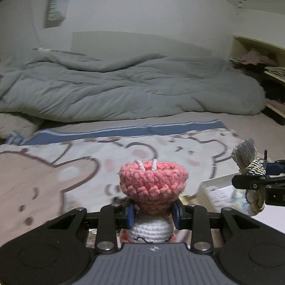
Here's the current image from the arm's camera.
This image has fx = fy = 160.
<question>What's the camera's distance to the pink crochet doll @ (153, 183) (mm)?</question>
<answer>It's about 106 mm away.</answer>
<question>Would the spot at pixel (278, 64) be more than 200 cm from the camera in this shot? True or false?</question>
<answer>False.</answer>
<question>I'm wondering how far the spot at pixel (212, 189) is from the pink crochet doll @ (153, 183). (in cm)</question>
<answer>Approximately 31.6 cm.</answer>
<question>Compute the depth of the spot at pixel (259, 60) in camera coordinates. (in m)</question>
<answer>It's 1.060 m away.</answer>
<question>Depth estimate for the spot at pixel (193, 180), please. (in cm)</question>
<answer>43.5 cm from the camera.</answer>
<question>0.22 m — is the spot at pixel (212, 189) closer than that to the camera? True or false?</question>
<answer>False.</answer>
